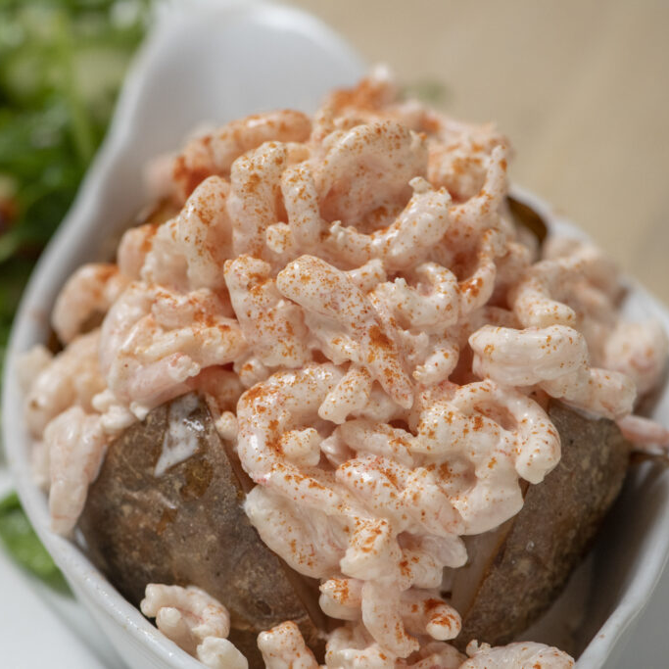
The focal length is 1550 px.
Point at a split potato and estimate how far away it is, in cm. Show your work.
Position in the image: (231, 562)
Endpoints: (78, 523), (593, 539)
Size in pixels = sqrt((593 - 78)**2 + (539 - 523)**2) = 515 px
Physical size ~ 9.3 cm
Depth = focal length * physical size / size in pixels = 1550 * 9.3 / 515 = 28.0 cm
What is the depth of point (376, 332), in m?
0.269
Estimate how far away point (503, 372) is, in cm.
26.9
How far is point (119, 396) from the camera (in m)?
0.289
